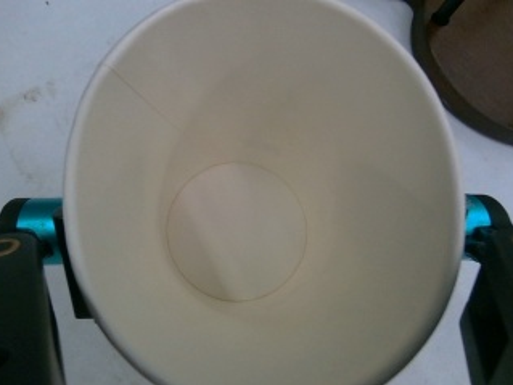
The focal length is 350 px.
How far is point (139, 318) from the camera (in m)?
0.068
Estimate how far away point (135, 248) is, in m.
0.082
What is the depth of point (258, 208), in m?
0.115
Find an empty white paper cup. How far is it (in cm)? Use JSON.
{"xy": [261, 200], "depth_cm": 11.7}
